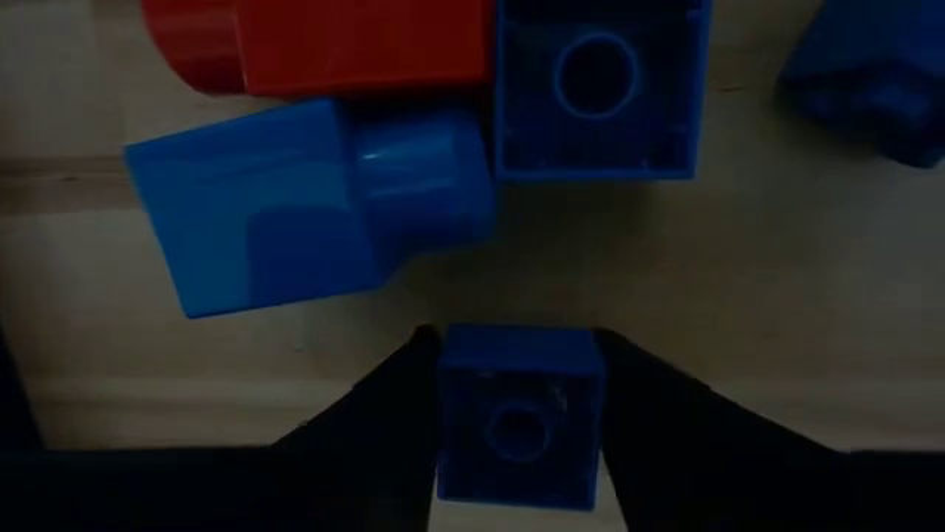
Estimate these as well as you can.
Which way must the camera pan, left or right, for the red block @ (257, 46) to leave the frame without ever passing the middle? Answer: right
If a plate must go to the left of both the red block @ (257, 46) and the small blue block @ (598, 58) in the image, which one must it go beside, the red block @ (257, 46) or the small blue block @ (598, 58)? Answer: the red block
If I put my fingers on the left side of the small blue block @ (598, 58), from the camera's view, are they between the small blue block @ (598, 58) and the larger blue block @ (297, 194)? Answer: yes
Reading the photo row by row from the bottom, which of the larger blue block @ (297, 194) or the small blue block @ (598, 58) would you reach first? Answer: the larger blue block
